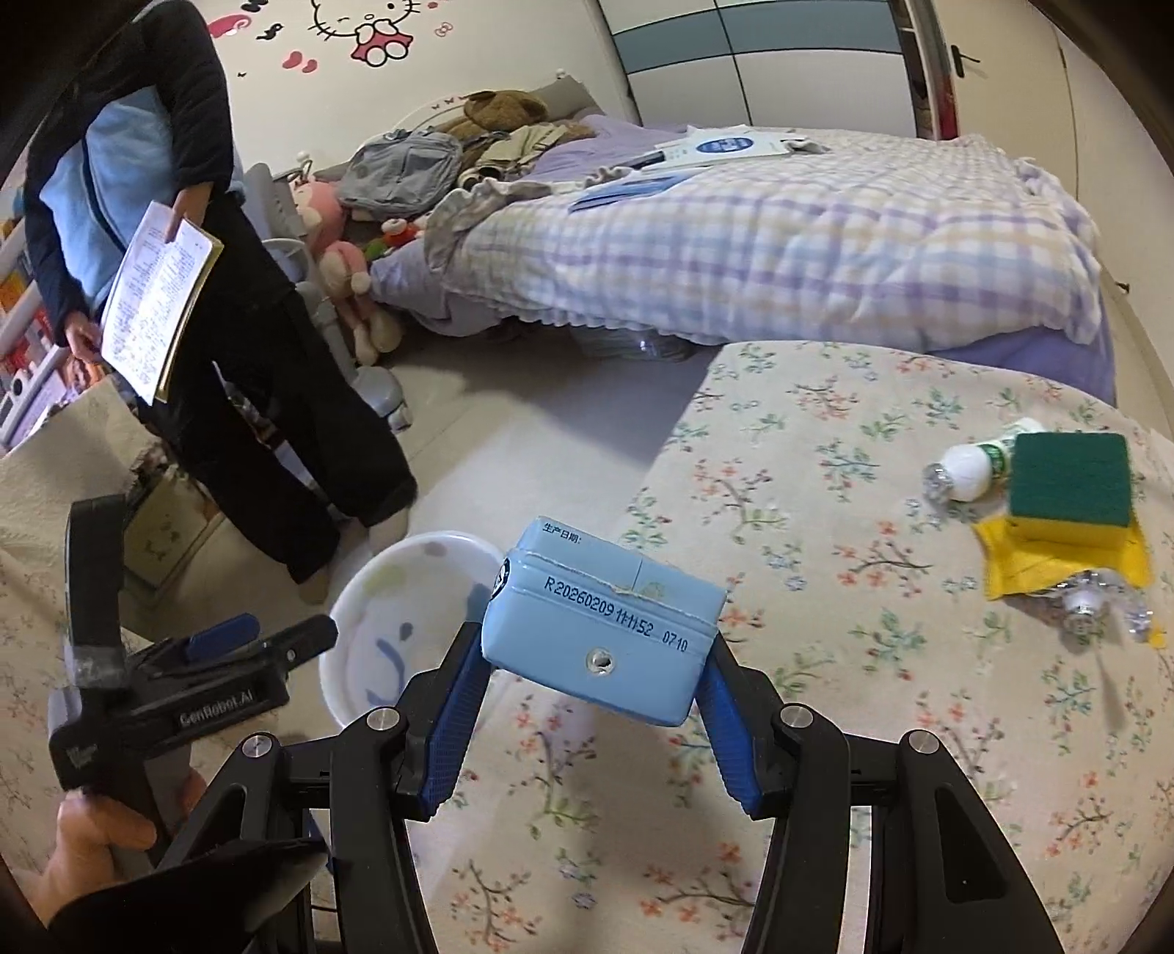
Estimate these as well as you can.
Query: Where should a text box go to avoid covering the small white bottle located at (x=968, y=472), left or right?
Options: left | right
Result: left
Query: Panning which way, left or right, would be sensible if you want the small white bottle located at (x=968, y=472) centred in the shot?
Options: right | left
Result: right
